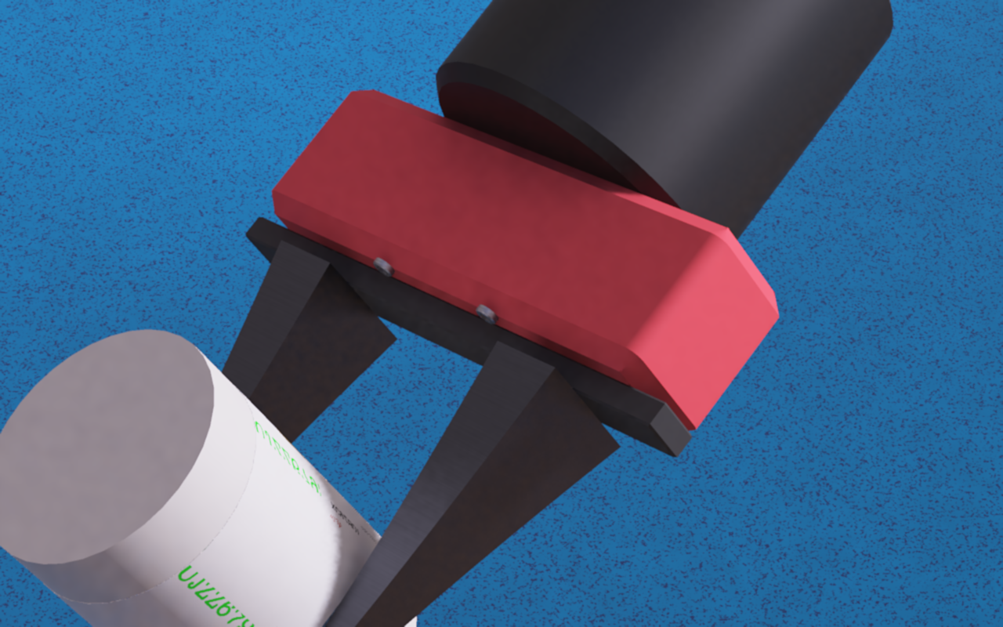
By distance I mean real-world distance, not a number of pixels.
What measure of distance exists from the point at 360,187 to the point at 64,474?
108mm

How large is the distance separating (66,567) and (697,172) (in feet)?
0.50

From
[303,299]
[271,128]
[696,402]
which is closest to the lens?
[696,402]

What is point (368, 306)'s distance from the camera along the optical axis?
642 mm

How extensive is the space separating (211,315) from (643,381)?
2.11m

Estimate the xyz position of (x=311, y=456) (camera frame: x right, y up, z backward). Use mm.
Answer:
(-164, -123, -2515)

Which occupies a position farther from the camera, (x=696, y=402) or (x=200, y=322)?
(x=200, y=322)

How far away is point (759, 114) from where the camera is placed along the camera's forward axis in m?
0.61

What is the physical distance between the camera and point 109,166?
285.5cm

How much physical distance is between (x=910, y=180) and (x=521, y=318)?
2.35 metres

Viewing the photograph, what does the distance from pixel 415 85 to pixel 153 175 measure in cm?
31.1

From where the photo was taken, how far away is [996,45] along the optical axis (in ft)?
10.24

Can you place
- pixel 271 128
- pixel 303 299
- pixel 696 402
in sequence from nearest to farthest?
pixel 696 402, pixel 303 299, pixel 271 128

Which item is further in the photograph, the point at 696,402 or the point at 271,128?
the point at 271,128

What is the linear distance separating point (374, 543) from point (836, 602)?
6.005 feet

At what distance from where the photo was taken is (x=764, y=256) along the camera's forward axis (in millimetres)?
2788

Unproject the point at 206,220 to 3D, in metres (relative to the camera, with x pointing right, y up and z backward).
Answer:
(-0.282, 0.089, -2.790)

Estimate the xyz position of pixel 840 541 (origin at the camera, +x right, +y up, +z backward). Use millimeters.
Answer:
(285, -192, -2460)

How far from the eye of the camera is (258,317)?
636 millimetres

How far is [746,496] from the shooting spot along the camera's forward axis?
250.2 centimetres

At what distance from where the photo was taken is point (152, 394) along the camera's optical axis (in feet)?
1.86

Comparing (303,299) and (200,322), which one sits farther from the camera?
(200,322)

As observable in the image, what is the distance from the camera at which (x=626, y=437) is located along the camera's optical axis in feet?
8.39
